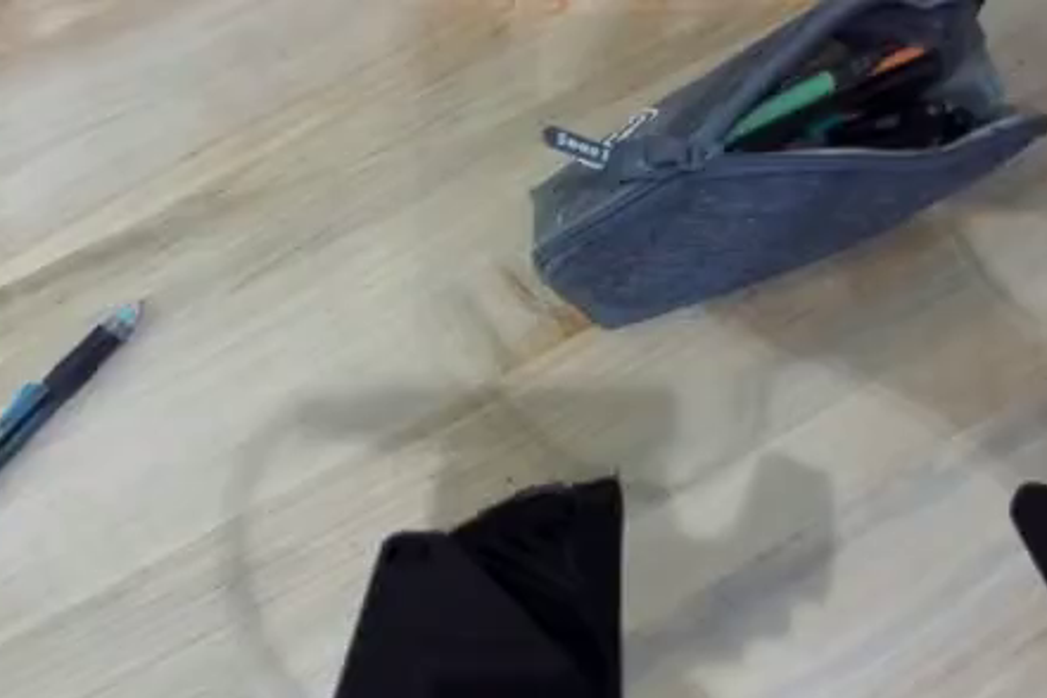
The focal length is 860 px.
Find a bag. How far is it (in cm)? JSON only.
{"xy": [680, 217], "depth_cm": 35.3}
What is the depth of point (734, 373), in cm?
42.6
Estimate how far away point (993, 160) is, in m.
0.37
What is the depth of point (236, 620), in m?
0.39
